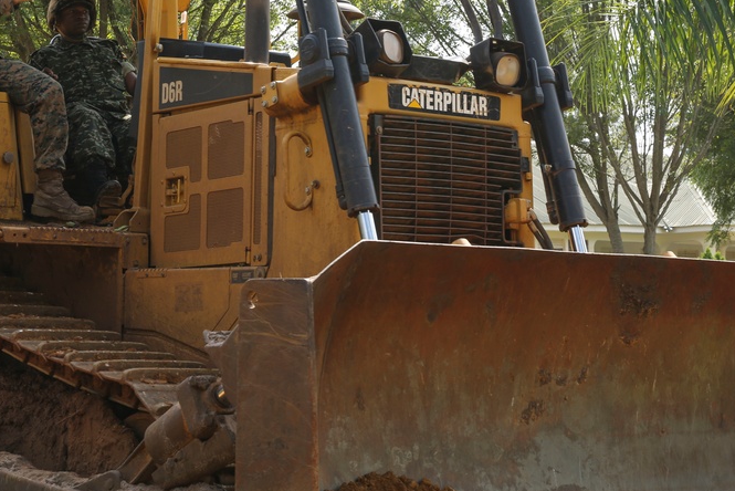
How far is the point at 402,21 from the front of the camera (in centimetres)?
2006

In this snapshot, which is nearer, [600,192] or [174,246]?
[174,246]

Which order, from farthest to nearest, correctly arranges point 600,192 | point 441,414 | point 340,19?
point 600,192 → point 340,19 → point 441,414

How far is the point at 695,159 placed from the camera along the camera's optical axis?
2041cm

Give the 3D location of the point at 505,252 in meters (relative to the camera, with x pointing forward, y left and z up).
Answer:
(4.81, -0.53, -0.03)

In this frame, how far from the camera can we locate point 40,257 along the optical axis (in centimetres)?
664

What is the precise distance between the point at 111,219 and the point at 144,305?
0.74m

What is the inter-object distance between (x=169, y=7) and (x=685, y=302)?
354cm

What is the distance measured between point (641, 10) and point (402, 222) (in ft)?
16.6

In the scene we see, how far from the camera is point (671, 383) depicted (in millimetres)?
5517

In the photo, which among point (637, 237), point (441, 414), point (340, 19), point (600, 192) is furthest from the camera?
point (637, 237)

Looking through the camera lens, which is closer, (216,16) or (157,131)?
(157,131)

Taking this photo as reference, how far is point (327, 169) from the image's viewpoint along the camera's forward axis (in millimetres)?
5583

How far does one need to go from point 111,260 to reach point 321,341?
88.7 inches

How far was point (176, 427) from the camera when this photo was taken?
15.2ft

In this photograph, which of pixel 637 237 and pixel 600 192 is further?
pixel 637 237

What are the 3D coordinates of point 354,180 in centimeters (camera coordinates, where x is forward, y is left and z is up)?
(518, 6, 27)

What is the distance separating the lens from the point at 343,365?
460 cm

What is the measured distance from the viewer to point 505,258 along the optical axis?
483 centimetres

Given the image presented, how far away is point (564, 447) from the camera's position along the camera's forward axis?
5.15m

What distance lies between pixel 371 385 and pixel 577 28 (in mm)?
7135

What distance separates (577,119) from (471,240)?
15.6 metres

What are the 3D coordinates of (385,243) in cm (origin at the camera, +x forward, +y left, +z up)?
(435, -6, 1)
